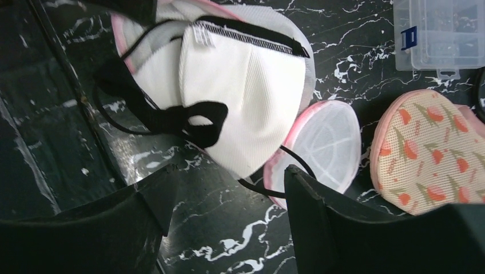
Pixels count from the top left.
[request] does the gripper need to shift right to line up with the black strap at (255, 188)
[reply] Yes
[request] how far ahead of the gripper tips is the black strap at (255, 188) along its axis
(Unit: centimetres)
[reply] 7.4cm
